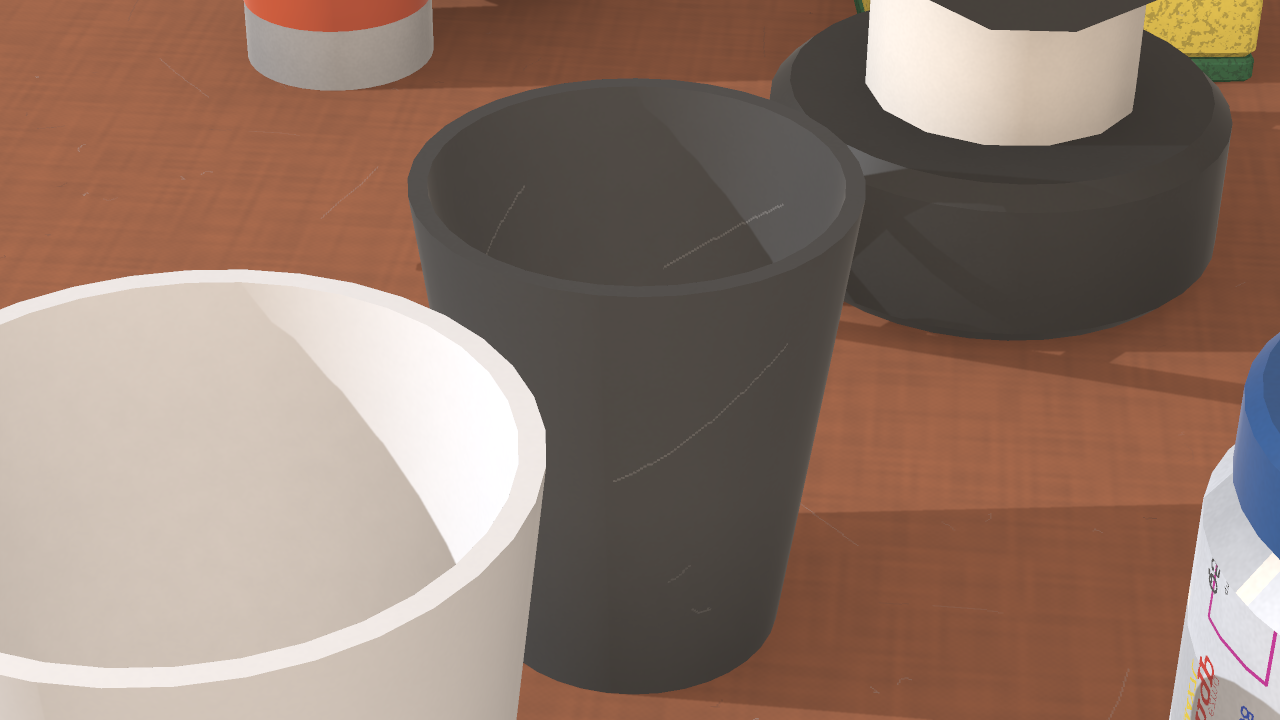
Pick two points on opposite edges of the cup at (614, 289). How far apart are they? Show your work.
Real size ≈ 9.8 cm
Endpoints: (534, 669), (659, 79)
Size in the image = √((659 - 534)² + (669 - 79)²) = 603 px
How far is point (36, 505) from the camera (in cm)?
31.0
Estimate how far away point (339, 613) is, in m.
0.325
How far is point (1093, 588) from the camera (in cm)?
44.0
